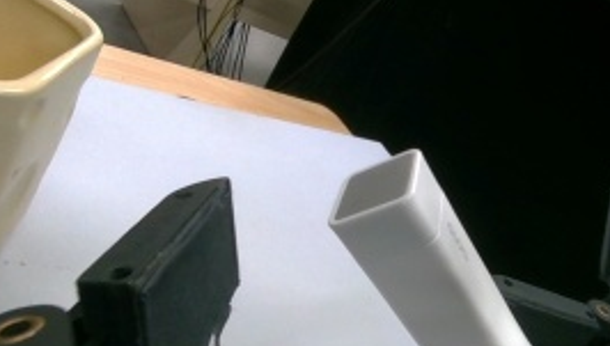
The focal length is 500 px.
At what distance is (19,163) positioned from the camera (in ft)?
0.594

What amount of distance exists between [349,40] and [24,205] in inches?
52.50

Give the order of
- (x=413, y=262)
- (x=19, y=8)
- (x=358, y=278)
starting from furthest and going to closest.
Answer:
(x=358, y=278) → (x=19, y=8) → (x=413, y=262)

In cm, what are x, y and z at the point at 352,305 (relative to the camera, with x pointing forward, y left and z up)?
(34.9, -3.4, -9.4)

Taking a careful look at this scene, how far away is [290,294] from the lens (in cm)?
32.6

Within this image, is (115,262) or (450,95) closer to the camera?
(115,262)

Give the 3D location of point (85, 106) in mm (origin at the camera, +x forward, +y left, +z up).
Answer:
(363, 148, 46)

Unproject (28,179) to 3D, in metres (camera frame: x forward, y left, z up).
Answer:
(0.206, 0.105, -0.003)

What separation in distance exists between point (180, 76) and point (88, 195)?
0.246 metres

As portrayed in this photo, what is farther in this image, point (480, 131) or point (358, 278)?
point (480, 131)

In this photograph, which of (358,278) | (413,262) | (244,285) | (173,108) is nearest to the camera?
(413,262)

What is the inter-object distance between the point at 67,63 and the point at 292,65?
1.410 meters

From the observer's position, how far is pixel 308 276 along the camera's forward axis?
0.349 m

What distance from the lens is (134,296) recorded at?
67mm

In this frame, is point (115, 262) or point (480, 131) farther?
point (480, 131)

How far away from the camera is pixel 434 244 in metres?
0.102

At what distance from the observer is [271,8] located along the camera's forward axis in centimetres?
172.1

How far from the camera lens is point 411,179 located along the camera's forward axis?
0.104 metres

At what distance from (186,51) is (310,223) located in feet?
4.823

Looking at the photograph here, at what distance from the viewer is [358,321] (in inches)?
13.37

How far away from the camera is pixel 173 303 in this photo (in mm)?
75

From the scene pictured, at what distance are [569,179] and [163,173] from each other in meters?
1.110

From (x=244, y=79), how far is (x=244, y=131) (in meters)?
1.693
